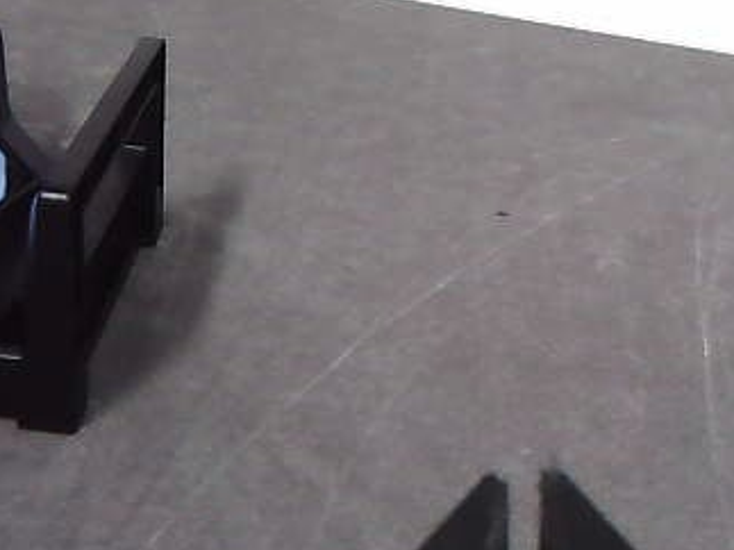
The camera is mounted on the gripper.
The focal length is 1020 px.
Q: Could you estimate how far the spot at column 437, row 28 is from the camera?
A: 66.7 cm.
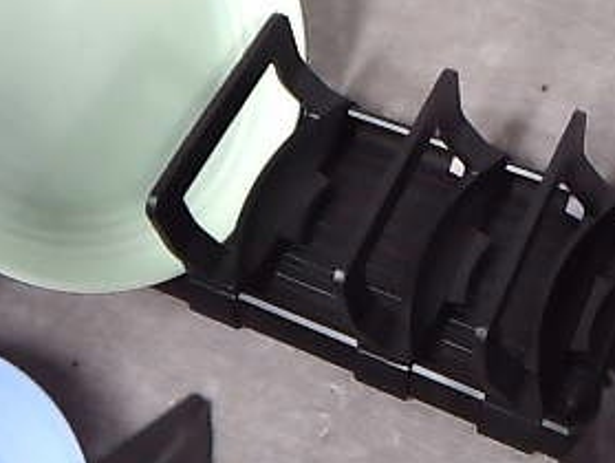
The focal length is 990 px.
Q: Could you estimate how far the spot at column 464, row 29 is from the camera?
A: 49.6 cm.
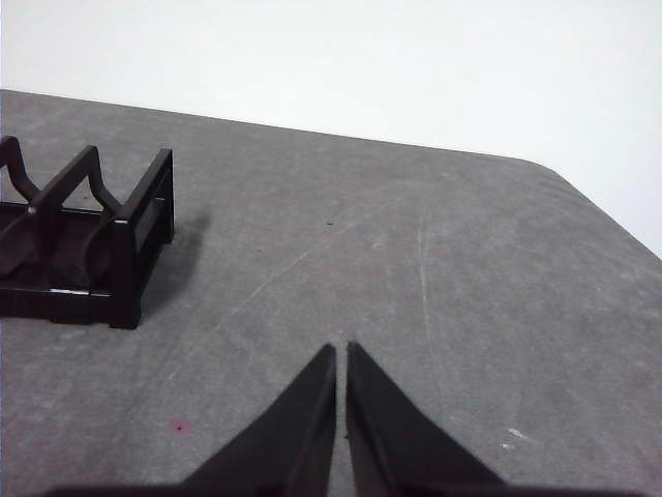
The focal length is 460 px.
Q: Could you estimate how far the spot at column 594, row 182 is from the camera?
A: 78.4 cm.
